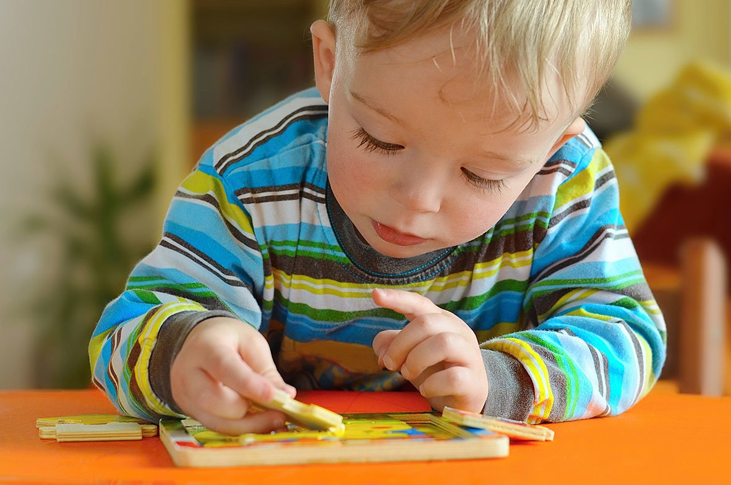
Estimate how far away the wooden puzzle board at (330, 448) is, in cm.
87.6
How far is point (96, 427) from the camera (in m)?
0.930
